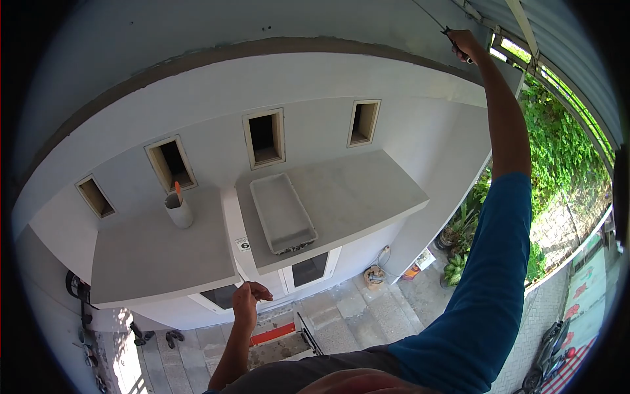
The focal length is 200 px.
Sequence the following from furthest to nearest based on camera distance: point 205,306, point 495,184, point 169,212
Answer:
point 205,306, point 169,212, point 495,184

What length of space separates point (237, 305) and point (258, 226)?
0.299 metres

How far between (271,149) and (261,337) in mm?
923

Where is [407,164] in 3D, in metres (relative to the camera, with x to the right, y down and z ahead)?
(0.566, -0.198, 1.221)

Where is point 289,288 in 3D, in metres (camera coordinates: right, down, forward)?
(-0.328, 0.997, 1.977)

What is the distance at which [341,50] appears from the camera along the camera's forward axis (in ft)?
1.917

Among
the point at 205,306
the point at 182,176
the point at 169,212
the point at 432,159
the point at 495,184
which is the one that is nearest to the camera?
the point at 495,184

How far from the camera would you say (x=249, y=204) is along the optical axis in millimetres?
701

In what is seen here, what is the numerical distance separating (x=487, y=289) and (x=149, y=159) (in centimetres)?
90.6

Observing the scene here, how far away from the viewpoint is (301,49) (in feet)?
1.769

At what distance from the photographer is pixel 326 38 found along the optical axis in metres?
0.554

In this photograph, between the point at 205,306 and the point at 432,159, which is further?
the point at 205,306

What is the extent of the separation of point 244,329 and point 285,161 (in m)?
0.666

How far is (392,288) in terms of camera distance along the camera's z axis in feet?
8.479

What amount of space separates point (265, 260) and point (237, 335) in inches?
10.32

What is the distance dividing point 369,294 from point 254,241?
241.7 centimetres

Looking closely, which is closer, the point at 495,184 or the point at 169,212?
the point at 495,184

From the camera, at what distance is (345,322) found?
2.230m

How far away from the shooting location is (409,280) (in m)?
2.696

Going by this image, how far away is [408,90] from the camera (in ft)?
1.294

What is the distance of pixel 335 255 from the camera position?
184.0 centimetres

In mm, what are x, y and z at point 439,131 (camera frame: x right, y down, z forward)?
(812, -435, 1160)
